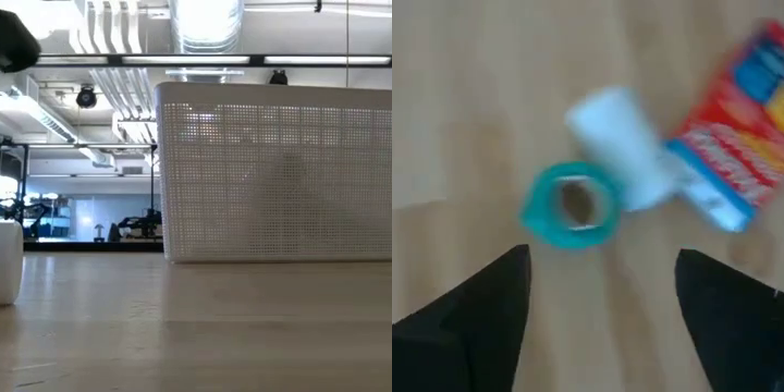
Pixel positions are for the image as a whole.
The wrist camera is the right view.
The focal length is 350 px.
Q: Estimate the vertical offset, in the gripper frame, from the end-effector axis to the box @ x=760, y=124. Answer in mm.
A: 25 up
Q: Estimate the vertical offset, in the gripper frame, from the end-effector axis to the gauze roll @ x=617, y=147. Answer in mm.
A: 16 up
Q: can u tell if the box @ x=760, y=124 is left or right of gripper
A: right
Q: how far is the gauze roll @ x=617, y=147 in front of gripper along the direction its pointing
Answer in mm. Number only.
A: 96
